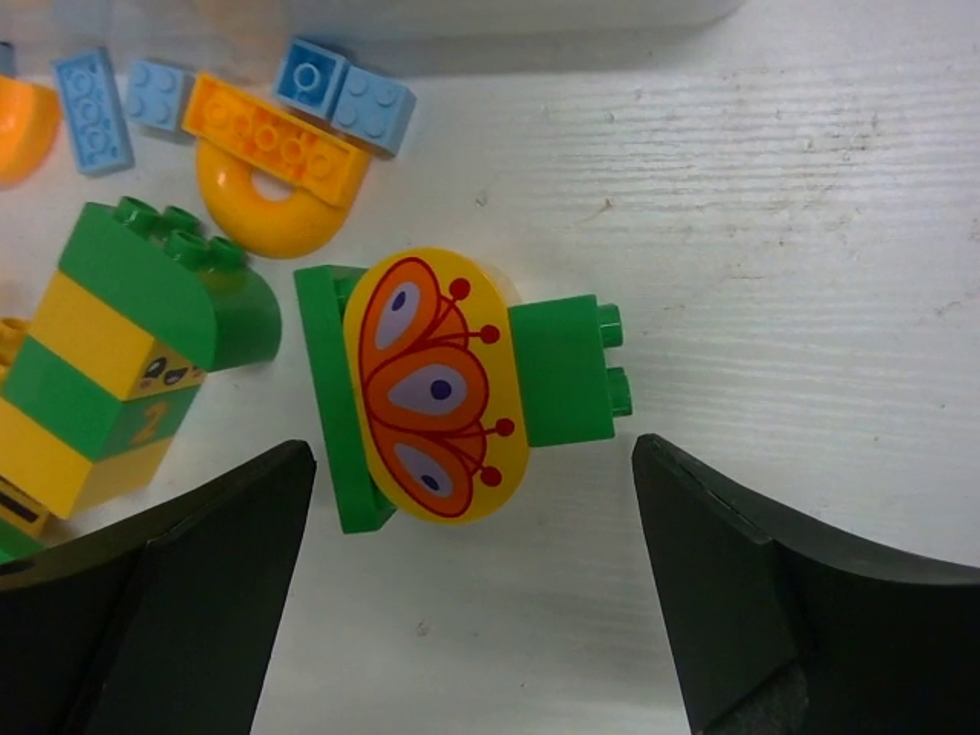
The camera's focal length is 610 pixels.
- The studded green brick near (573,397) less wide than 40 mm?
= Yes.
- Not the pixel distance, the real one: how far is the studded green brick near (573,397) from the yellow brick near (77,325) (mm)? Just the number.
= 123
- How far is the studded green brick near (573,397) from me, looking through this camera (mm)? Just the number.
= 131
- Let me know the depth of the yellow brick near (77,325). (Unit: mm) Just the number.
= 148
